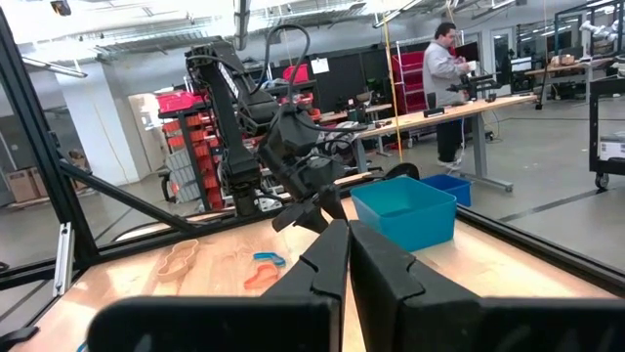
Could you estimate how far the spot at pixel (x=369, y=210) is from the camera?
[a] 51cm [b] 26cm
a
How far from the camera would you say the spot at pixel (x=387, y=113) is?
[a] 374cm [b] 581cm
a
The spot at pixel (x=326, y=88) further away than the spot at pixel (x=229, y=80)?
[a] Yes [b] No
a
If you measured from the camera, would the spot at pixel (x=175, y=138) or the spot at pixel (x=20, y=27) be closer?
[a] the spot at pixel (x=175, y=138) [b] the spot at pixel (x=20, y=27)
a
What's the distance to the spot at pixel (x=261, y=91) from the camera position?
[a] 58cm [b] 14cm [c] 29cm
a
